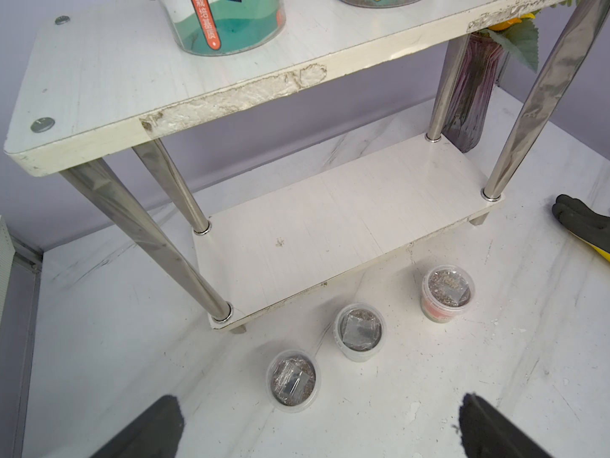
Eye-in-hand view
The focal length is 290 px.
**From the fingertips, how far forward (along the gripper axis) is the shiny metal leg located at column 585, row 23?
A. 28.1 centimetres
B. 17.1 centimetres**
A

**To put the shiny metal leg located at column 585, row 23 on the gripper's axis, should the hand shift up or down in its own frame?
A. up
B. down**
A

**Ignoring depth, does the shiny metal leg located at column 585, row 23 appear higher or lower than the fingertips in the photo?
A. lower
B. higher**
B

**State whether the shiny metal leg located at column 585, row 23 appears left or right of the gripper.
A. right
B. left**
A

